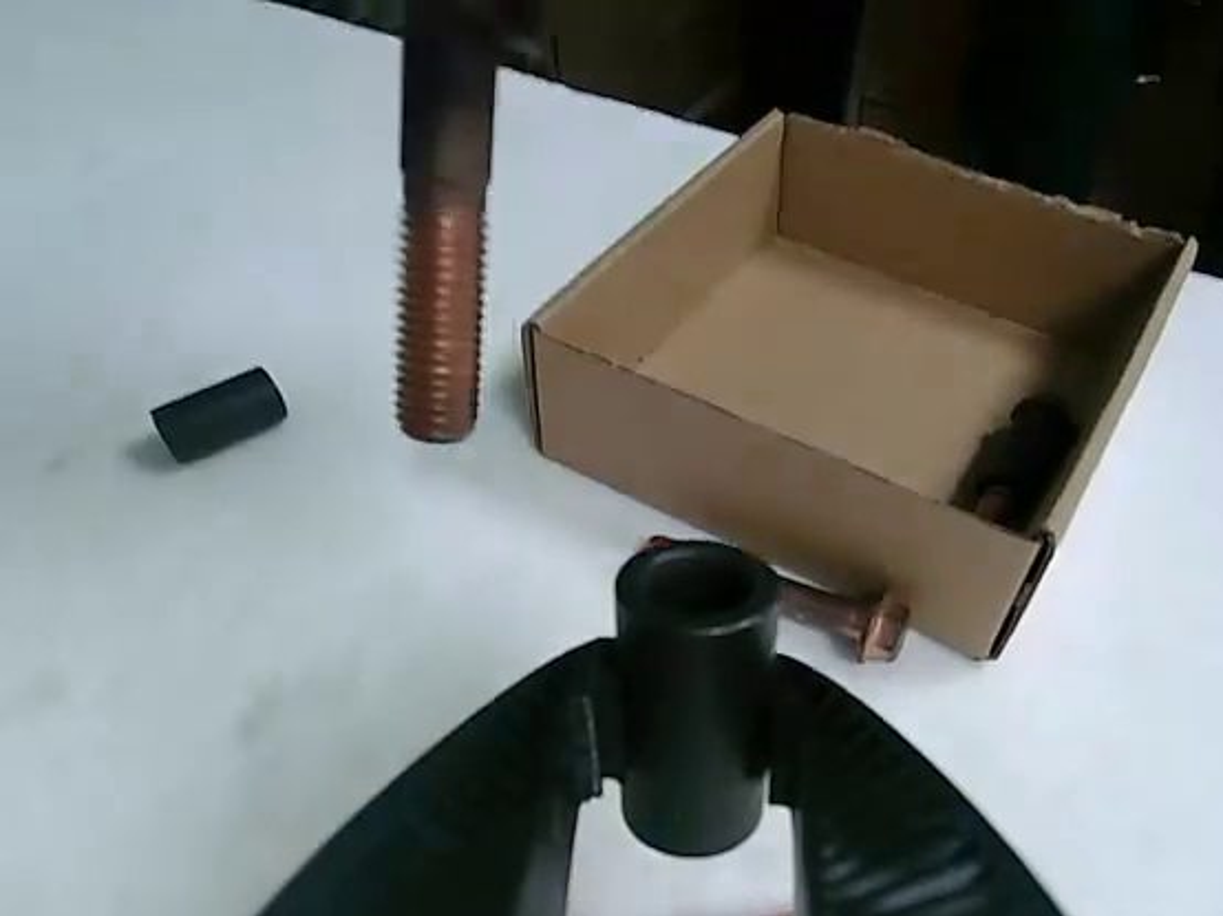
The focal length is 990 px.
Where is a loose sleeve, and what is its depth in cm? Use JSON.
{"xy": [219, 413], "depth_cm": 29.6}
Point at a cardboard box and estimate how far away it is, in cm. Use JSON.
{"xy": [729, 475], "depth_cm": 27.1}
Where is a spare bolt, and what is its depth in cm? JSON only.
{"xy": [817, 608], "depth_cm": 26.8}
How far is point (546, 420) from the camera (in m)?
0.295
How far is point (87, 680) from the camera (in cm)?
25.0
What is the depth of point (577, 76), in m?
1.125
